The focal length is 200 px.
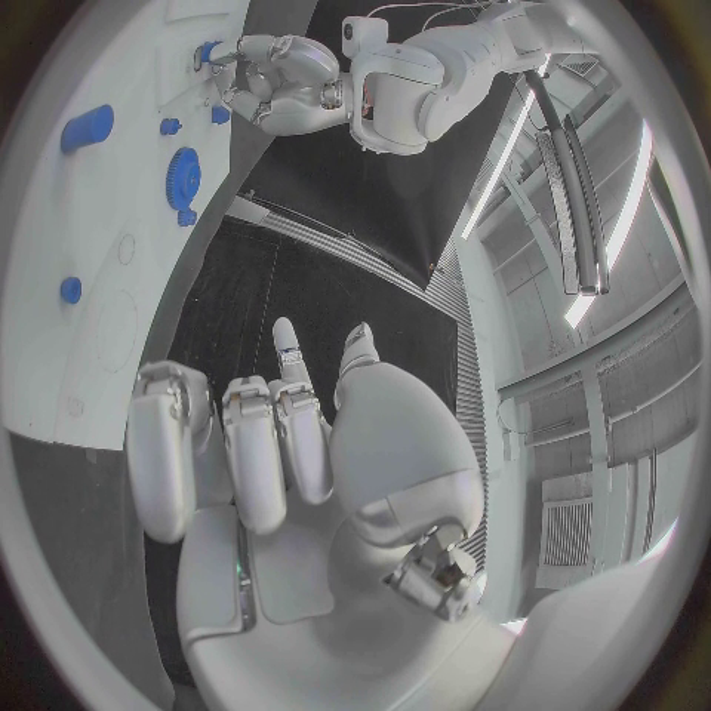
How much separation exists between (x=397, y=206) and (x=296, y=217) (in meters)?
0.537

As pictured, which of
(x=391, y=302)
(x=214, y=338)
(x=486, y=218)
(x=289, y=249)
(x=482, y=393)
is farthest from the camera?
(x=486, y=218)

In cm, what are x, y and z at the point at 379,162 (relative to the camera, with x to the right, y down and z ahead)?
(15.3, -76.2, 80.2)

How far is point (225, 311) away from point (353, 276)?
575mm

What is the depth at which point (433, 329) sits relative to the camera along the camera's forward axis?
1129mm

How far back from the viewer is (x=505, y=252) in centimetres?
202.7

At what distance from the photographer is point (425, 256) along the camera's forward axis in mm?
1163

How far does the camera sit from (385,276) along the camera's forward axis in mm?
1101

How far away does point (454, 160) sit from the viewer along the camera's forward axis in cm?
80.4

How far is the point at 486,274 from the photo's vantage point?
1.939 meters

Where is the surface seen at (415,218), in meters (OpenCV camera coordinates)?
(0.379, -0.626, 1.002)

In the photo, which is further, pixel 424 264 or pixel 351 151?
pixel 424 264

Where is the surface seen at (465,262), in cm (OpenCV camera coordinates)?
(117.9, -74.9, 173.3)

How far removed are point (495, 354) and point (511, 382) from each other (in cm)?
27.3

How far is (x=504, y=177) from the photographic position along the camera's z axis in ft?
5.410

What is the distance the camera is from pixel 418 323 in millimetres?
1079

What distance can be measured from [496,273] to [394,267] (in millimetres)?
1942

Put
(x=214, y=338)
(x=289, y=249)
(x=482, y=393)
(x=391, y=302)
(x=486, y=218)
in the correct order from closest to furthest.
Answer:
(x=214, y=338)
(x=289, y=249)
(x=391, y=302)
(x=482, y=393)
(x=486, y=218)

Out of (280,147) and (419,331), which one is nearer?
(280,147)

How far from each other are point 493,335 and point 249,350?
2.068m

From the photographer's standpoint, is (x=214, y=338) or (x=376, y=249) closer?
(x=214, y=338)

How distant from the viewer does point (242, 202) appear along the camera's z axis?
80.6 centimetres

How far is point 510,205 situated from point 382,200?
2457 millimetres
